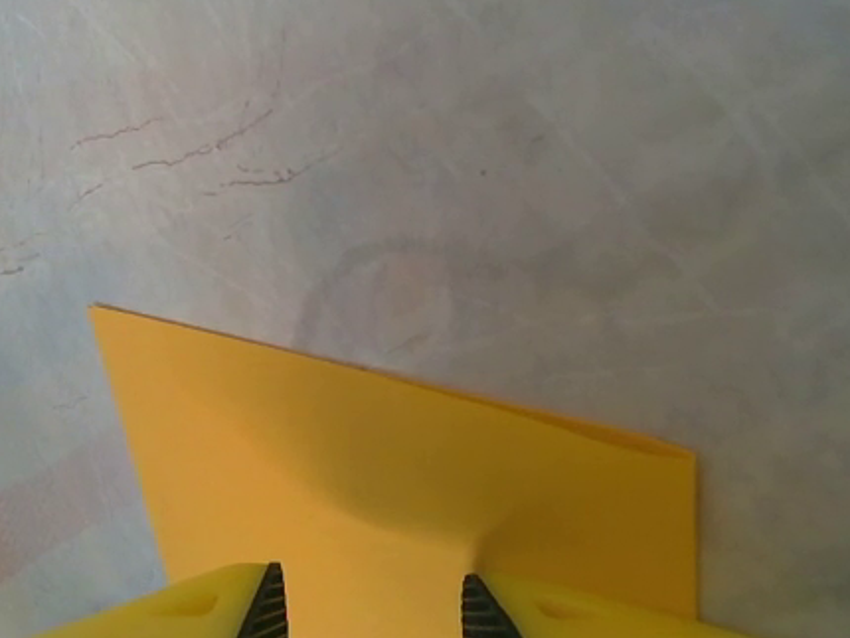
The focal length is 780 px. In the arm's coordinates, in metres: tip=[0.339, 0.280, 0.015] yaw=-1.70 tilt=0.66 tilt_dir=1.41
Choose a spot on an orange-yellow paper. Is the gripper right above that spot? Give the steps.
Orange-yellow paper: pixel (386, 484)
Where the gripper would land: (411, 573)
Gap right in the picture ≈ -0.004 m
Gap up in the picture ≈ 0.013 m
Picture right, in the arm's axes = (cos(yaw), sin(yaw)) = (cos(-1.70), sin(-1.70)) = (-0.129, -0.992)
Picture up, in the arm's axes = (-sin(yaw), cos(yaw)) = (0.992, -0.129)
Move = gap right × picture right + gap up × picture up = -0.004 × (-0.129, -0.992) + 0.013 × (0.992, -0.129) = (0.013, 0.002) m
Target = tip + move = (0.339, 0.280) + (0.013, 0.002) = (0.352, 0.282) m
Distance to move = √(0.013² + 0.002²) = 0.013 m
Lined up (within 0.02 m)? 0.013 < 0.02, so yes
